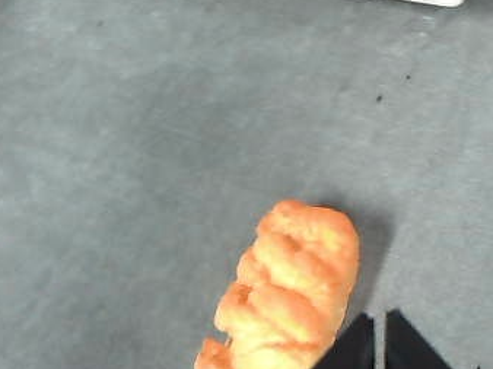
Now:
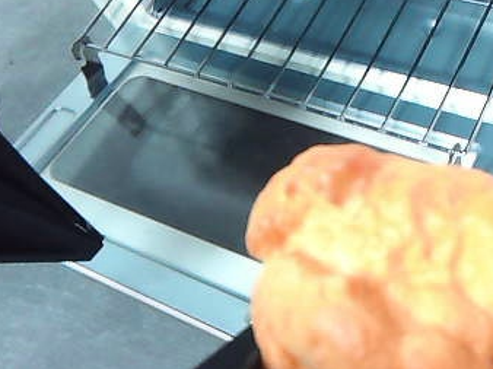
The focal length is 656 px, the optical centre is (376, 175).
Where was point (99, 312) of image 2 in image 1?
out of view
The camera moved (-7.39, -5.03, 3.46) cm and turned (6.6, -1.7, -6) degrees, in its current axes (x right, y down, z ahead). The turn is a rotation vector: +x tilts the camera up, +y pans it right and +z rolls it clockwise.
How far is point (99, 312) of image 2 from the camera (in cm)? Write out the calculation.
Same point in image 1: out of view, so can't triangulate
Estimated depth: about 39.9 cm
